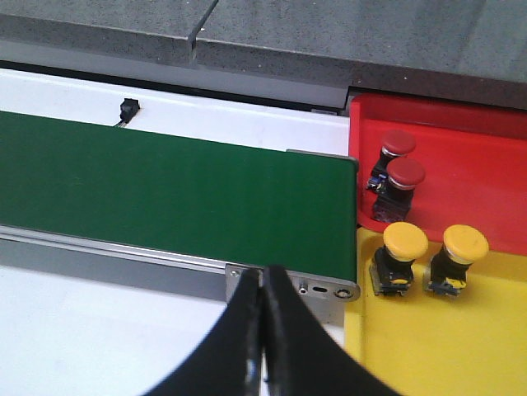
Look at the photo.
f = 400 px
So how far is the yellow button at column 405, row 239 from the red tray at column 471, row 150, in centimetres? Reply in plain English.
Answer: Roughly 27 cm.
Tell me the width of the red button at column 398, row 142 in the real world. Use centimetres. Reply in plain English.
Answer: 3 cm, roughly.
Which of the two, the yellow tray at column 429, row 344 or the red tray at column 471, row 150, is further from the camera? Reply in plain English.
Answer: That would be the red tray.
